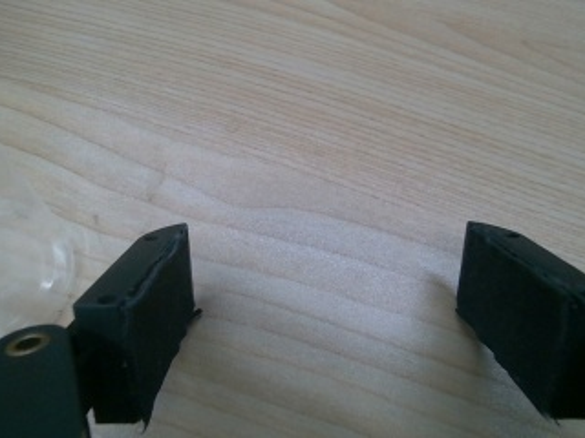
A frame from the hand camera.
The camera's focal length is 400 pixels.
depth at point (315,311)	4.1 in
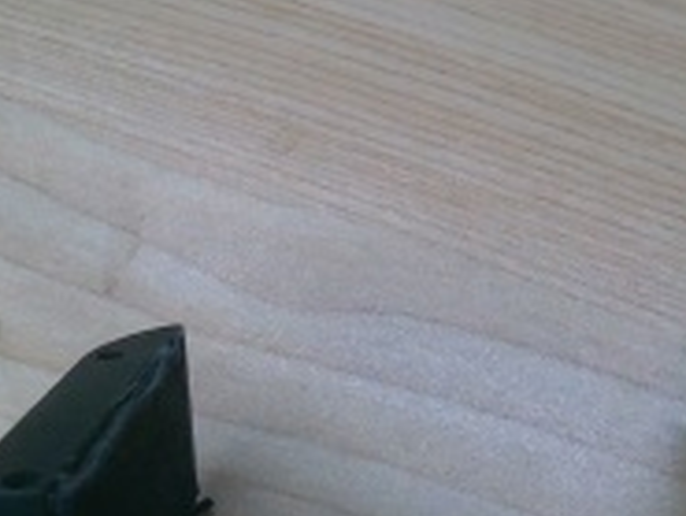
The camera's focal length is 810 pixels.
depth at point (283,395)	4.4 in
